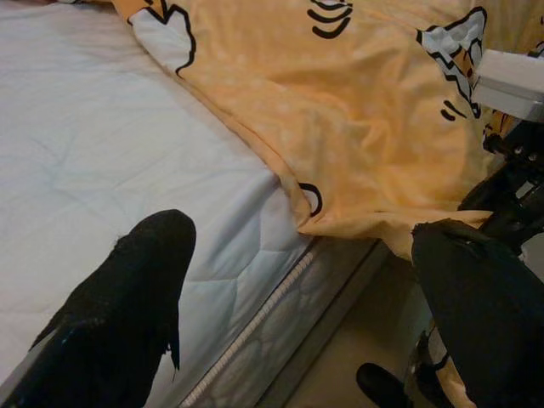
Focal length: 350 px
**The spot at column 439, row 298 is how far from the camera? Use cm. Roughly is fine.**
It's roughly 8 centimetres from the lens.

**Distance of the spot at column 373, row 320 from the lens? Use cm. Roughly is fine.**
Maybe 84 centimetres.

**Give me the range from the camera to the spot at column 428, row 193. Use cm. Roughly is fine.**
The depth is 32 centimetres.

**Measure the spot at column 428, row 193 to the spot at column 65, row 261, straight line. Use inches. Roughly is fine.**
12 inches or so.

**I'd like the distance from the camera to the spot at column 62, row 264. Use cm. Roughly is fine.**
27 centimetres, roughly.

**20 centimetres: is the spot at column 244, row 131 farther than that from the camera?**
yes

